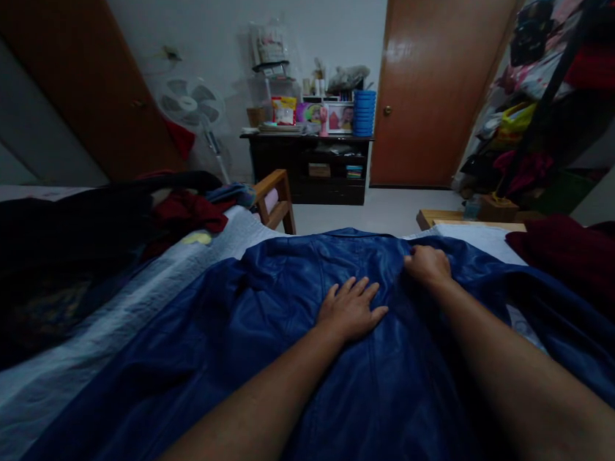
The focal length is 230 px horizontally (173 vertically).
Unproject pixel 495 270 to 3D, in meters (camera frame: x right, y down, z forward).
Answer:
(0.367, 0.105, 0.393)

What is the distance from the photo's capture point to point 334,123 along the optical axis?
1619 millimetres

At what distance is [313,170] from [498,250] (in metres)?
1.492

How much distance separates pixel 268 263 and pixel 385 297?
272mm

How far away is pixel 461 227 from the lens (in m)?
0.577

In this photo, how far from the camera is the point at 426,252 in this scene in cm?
40.5

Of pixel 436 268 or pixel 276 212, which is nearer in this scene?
pixel 436 268

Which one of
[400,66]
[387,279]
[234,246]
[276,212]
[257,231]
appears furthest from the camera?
[400,66]

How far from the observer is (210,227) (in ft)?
1.705

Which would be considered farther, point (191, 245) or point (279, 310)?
point (191, 245)

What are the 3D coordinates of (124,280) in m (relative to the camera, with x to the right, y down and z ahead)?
(-0.261, 0.095, 0.392)

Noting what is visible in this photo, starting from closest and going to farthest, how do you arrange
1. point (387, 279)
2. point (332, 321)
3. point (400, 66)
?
point (332, 321)
point (387, 279)
point (400, 66)

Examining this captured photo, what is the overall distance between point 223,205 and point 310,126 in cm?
125.1

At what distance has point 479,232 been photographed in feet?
1.797

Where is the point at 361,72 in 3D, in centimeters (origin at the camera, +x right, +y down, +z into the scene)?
(36.4, -142.2, 143.4)

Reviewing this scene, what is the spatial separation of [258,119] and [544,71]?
5.587ft

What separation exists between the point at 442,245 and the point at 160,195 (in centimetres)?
60.3

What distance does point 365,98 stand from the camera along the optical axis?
4.362 feet

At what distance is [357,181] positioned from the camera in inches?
67.69

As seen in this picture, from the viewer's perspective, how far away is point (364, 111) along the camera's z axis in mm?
1367

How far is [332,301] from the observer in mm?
412

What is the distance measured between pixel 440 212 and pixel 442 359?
964 mm
